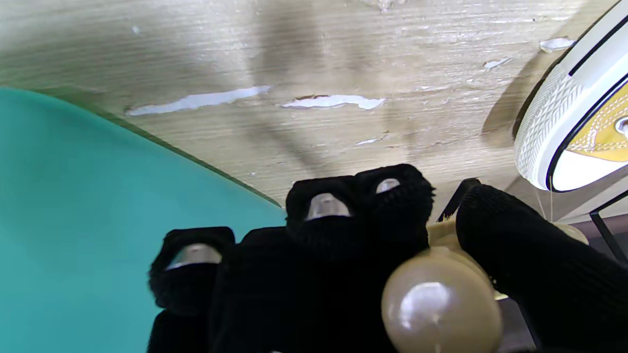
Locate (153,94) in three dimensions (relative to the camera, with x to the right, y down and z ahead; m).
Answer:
(-0.076, -0.039, 0.138)

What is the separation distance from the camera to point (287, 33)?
12.1 cm

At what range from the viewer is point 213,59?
0.415 feet

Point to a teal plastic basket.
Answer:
(82, 227)

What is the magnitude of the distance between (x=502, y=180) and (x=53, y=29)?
330 mm

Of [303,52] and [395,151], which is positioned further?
[395,151]

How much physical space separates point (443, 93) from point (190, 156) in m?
0.157

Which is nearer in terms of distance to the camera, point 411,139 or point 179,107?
point 179,107

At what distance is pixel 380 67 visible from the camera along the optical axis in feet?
0.469

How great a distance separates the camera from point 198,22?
0.367 ft

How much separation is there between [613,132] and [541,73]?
0.048m

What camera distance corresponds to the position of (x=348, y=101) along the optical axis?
0.160m

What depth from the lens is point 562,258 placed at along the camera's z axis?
59 mm

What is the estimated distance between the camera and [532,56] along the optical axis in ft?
0.493

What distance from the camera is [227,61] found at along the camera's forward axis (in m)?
0.128

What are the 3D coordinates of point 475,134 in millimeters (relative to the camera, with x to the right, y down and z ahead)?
(117, -31, 205)

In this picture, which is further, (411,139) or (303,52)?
(411,139)
